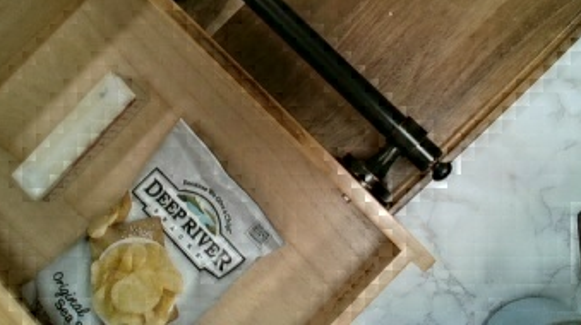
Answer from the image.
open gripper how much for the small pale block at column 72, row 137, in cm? Approx. 2.9 cm
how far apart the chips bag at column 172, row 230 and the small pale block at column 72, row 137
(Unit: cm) Approx. 11.0 cm
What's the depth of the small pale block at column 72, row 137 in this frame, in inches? Approx. 16.7 in
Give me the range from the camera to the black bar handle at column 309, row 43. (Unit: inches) Approx. 15.4 in
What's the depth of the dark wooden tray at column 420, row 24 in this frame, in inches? Approx. 18.0 in
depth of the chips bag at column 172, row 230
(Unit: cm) Approx. 41.1 cm
